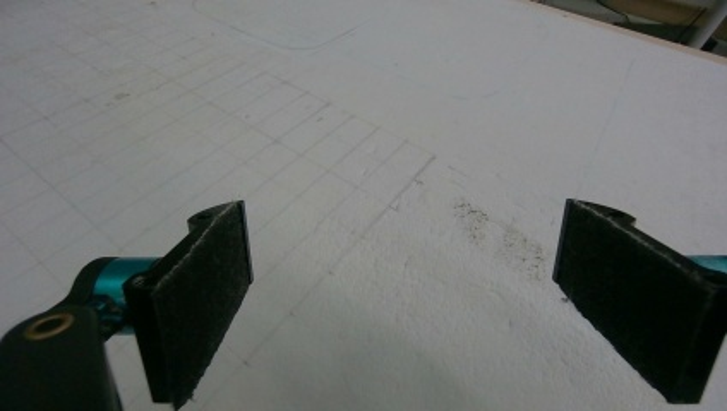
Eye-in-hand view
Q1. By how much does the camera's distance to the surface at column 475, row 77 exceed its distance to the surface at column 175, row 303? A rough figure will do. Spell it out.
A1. twenty-one centimetres

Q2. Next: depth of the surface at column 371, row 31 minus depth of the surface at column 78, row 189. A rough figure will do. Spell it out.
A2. thirteen centimetres

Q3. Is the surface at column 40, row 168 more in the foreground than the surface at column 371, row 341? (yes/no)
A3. no

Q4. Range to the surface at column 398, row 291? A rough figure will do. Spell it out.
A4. sixteen centimetres

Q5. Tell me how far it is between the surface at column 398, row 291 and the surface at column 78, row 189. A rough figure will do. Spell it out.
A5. sixteen centimetres

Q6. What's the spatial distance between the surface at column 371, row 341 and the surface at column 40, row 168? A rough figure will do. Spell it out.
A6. nineteen centimetres

